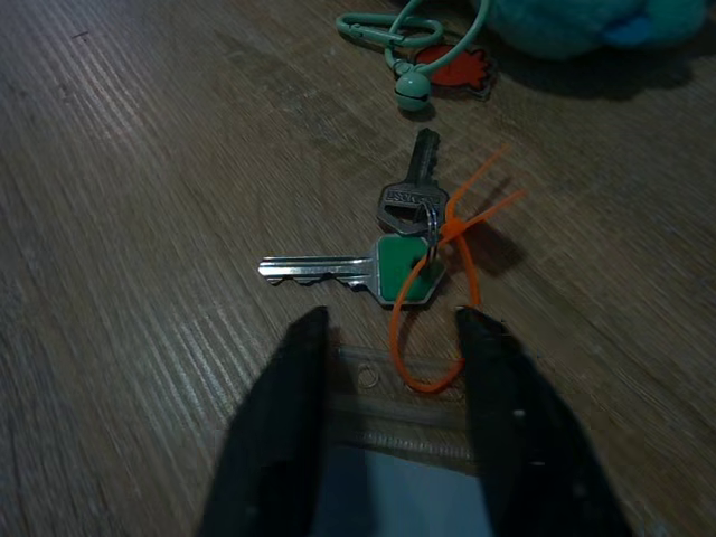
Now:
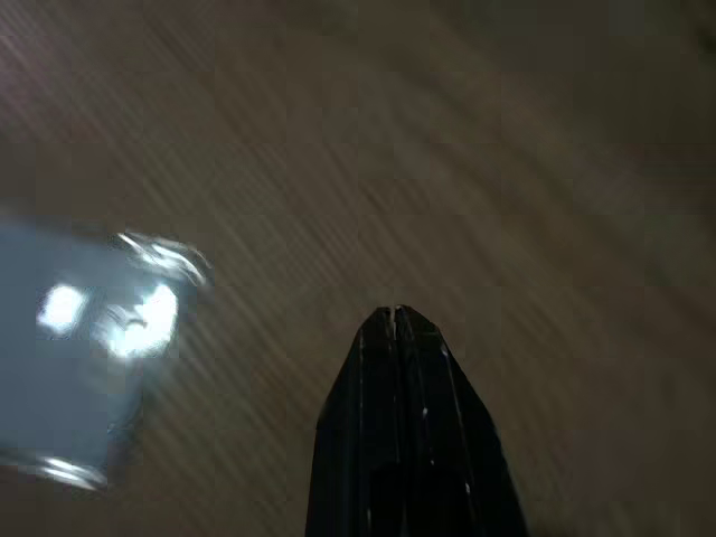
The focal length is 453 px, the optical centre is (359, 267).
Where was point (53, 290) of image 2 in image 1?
out of view
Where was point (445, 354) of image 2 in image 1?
on the gripper
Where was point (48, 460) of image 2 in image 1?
out of view
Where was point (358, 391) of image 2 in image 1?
on the gripper
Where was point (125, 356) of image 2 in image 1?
out of view
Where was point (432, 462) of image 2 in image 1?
on the gripper
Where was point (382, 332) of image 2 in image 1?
on the gripper
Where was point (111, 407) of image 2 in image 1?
out of view
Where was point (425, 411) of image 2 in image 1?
on the gripper
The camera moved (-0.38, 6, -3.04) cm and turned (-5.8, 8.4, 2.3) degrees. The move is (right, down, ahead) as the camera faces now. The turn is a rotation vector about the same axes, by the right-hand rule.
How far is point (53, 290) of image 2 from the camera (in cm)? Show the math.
Match in image 1: out of view, so can't triangulate
Estimated depth: about 11.6 cm
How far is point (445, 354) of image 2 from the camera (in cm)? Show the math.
Match in image 1: it moves with the camera, so can't triangulate
Estimated depth: about 8.2 cm
